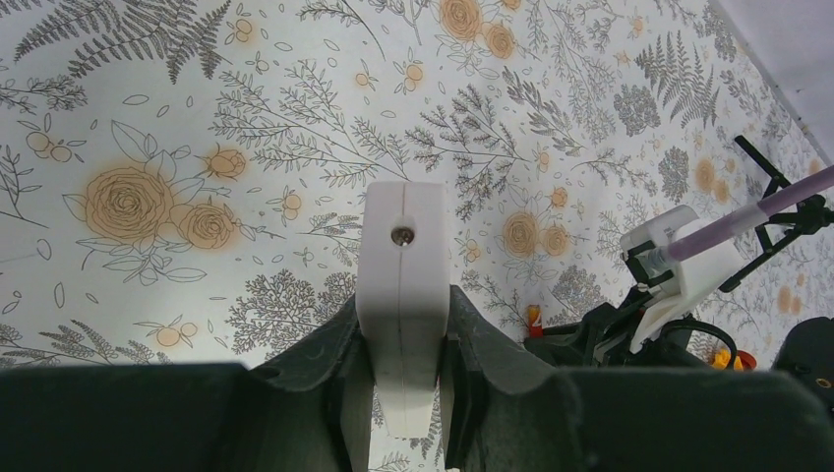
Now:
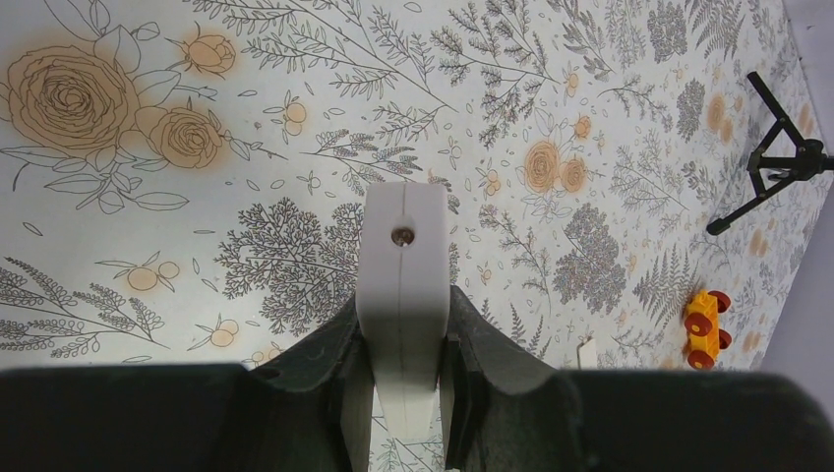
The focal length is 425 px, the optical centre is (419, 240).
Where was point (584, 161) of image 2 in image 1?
[565, 227]
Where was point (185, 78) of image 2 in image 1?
[207, 182]
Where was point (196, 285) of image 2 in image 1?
[210, 342]
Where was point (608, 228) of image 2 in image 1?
[600, 288]
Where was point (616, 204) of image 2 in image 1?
[605, 265]
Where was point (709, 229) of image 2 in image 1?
[721, 287]
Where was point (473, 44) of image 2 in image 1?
[444, 137]
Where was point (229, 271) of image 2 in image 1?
[237, 331]
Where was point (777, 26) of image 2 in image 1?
[759, 93]
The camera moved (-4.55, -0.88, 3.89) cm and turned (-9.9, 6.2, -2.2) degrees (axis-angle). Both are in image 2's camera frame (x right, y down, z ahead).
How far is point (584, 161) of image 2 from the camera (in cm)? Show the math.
Same point in image 1: (565, 227)
Lens distortion: small
With the camera's turn undone = (565, 227) rotated by (9.9, -6.2, 2.2) degrees = (519, 159)
Disparity in x = 519 − 584 = -65 px
Pixels from centre = 519 − 419 = 100 px
Depth = (focal length × move right − pixels from centre × move ahead) / disparity = (425 × (-4.55) − 100 × 3.89) / (-65) = (-1933.75 − 389) / (-65) = -2322.75 / (-65) = 35.7 cm
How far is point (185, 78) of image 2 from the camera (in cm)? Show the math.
Same point in image 1: (207, 182)
Lens distortion: small
With the camera's turn undone = (207, 182) rotated by (9.9, -6.2, 2.2) degrees = (139, 88)
Disparity in x = 139 − 185 = -46 px
Pixels from centre = 139 − 419 = -280 px
Depth = (focal length × move right − pixels from centre × move ahead) / disparity = (425 × (-4.55) − (-280) × 3.89) / (-46) = (-1933.75 − (-1089.2)) / (-46) = -844.55 / (-46) = 18.4 cm
